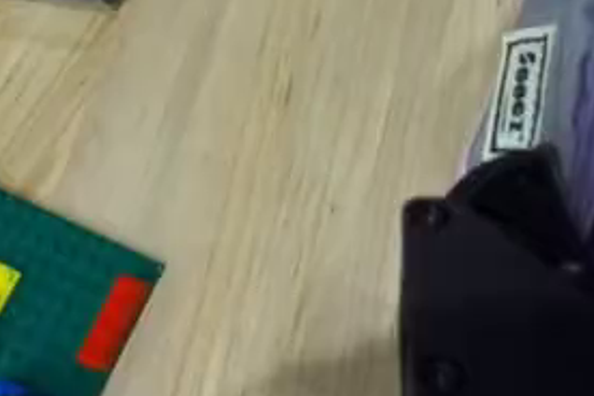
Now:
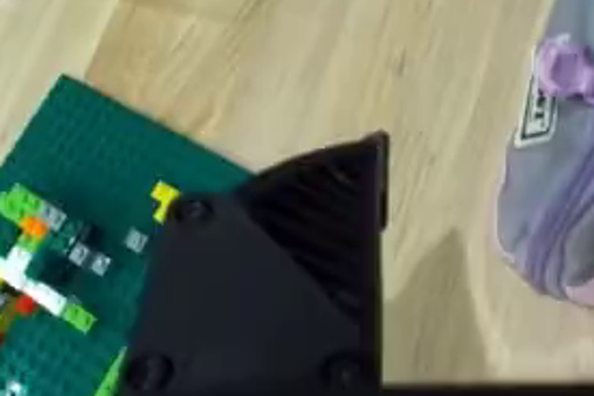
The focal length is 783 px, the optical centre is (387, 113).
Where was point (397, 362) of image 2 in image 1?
out of view
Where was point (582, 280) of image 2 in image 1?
hidden
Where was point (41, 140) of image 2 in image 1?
out of view
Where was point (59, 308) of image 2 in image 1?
out of view
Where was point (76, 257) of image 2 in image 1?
out of view
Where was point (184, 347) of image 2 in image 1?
on the gripper
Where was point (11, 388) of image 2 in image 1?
out of view
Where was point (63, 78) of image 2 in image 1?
out of view
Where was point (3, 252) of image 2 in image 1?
out of view
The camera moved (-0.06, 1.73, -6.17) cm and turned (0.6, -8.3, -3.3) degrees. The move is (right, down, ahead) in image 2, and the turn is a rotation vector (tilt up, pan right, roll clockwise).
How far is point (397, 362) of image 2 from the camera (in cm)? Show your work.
Same point in image 1: out of view, so can't triangulate
Estimated depth: about 31.5 cm
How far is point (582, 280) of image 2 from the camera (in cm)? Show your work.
Same point in image 1: hidden, so can't triangulate
Estimated depth: about 28.4 cm
